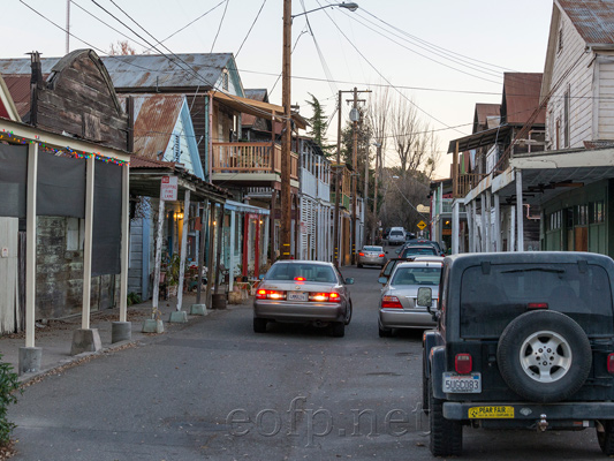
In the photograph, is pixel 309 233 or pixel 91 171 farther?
pixel 309 233

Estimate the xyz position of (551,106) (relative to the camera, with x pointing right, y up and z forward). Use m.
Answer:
(8.06, 4.09, 25.70)

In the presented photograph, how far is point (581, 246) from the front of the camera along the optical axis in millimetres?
20566

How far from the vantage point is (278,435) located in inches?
289

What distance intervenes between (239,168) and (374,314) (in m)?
9.96

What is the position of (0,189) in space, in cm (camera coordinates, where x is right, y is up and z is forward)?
(-359, 48, 905)

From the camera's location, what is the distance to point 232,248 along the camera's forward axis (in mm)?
21025

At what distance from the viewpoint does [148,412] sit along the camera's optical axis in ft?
26.5

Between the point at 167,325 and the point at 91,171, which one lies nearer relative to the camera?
the point at 91,171

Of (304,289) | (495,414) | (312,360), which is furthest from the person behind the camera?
(304,289)

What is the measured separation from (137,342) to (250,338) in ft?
7.13

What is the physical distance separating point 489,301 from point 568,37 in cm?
1828

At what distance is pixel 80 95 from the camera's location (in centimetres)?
1487

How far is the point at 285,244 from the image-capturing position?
75.2 ft

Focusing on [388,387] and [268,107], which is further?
[268,107]

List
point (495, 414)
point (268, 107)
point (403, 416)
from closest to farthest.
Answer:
point (495, 414), point (403, 416), point (268, 107)

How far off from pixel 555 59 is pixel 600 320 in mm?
20342

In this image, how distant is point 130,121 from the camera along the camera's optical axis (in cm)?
1485

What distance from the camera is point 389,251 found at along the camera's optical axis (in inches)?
2762

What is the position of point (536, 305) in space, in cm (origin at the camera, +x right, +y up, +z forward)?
(182, -60, 620)

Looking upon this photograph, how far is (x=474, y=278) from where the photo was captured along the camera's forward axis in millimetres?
6363

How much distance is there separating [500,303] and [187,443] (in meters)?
3.03

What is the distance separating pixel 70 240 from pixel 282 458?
1141 cm
